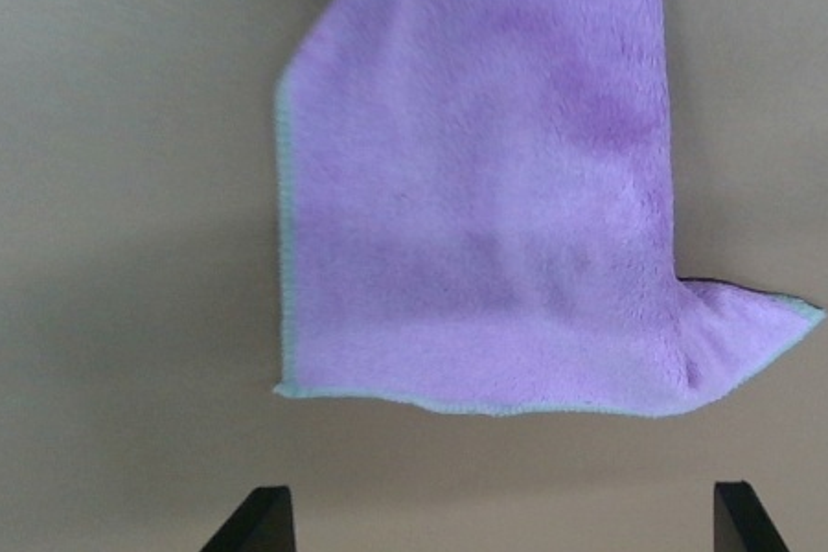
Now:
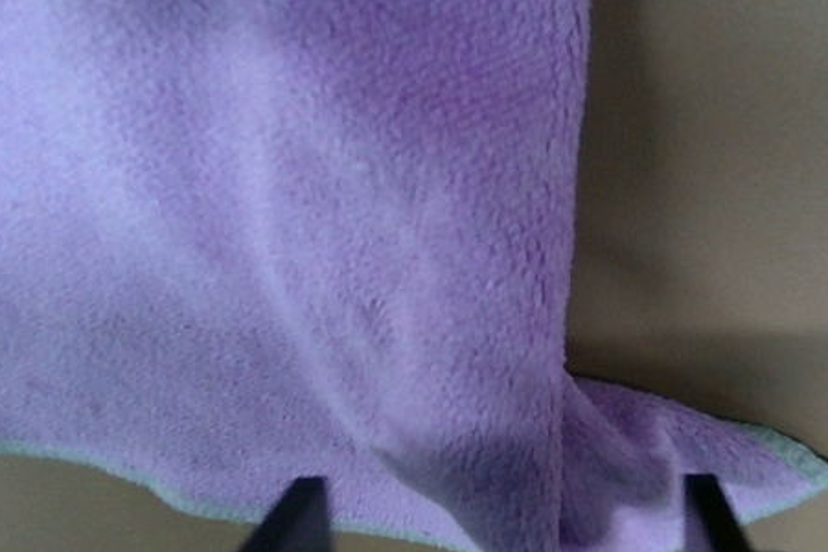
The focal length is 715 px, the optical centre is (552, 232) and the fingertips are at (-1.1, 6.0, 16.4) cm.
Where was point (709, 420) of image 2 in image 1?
[750, 292]
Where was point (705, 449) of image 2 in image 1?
[750, 308]
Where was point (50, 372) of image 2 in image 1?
[356, 335]
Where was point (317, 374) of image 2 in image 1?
[531, 299]
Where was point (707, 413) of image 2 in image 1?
[749, 288]
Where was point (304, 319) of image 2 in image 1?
[533, 263]
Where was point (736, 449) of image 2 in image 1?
[766, 306]
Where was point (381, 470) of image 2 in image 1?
[560, 362]
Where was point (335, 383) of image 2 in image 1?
[545, 301]
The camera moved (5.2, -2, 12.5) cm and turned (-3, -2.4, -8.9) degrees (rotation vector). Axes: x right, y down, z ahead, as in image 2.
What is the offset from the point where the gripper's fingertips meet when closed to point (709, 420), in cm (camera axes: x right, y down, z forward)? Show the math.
Match in image 1: (750, 292)
Lens distortion: small
Without the rotation = (750, 292) rotated by (3, 2.4, 8.9) degrees = (773, 288)
Shift in y = 288 - 420 = -132 px
Pixels from centre = 288 - 232 = 56 px
Depth = (focal length * move down - pixels from centre * move ahead) / shift = (715 * (-2) - 56 * 12.5) / (-132) = (-1430 - 700) / (-132) = -2130 / (-132) = 16.1 cm
Right of the camera = (x - centre x) * depth / focal length = (709 - 552) * 16.1 / 715 = 3.5 cm
Down from the camera = (y - centre y) * depth / focal length = (420 - 232) * 16.1 / 715 = 4.2 cm
Offset = (right, down, depth) - fingertips = (3.5, 4.2, 16.1) - (-1.1, 6.0, 16.4) = (4.6, -1.8, -0.3) cm
If I closed now, would that point be between the fingertips? maybe
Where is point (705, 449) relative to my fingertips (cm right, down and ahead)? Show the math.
Match in image 1: (750, 308)
Lens distortion: small
Without the rotation = (750, 308) rotated by (3, 2.4, 8.9) degrees = (770, 303)
Shift in y = 303 - 449 = -146 px
Pixels from centre = 303 - 232 = 71 px
Depth = (focal length * move down - pixels from centre * move ahead) / shift = (715 * (-2) - 71 * 12.5) / (-146) = (-1430 - 887.5) / (-146) = -2317.5 / (-146) = 15.9 cm
Right of the camera = (x - centre x) * depth / focal length = (705 - 552) * 15.9 / 715 = 3.4 cm
Down from the camera = (y - centre y) * depth / focal length = (449 - 232) * 15.9 / 715 = 4.8 cm
Offset = (right, down, depth) - fingertips = (3.4, 4.8, 15.9) - (-1.1, 6.0, 16.4) = (4.5, -1.2, -0.5) cm
If I closed now, would that point be between the fingertips? maybe
